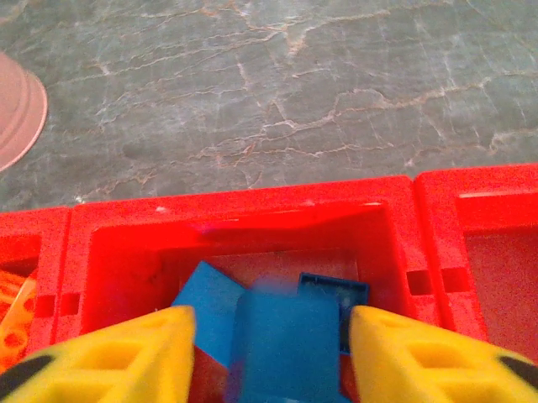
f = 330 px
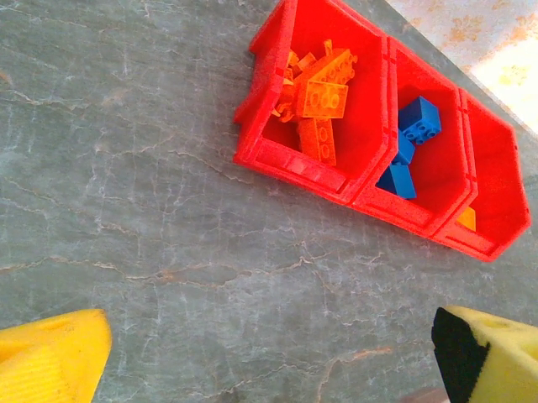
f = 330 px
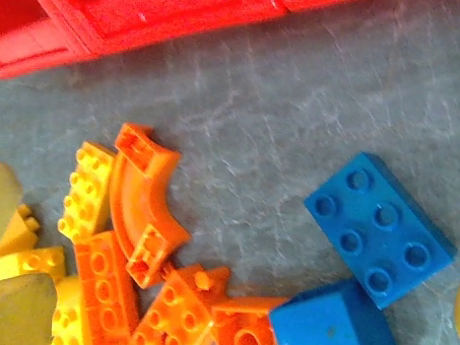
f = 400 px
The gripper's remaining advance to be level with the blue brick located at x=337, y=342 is two centimetres.
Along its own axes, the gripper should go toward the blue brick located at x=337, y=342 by three centimetres to the right and five centimetres down.
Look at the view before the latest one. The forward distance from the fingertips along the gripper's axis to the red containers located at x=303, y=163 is twenty centimetres.
